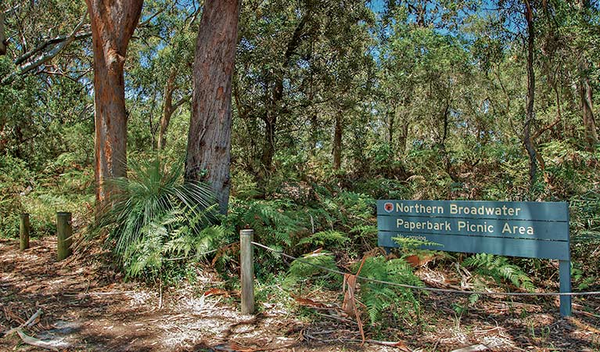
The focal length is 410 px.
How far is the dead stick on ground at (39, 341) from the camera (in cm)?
356.4
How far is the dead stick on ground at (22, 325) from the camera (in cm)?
396.8
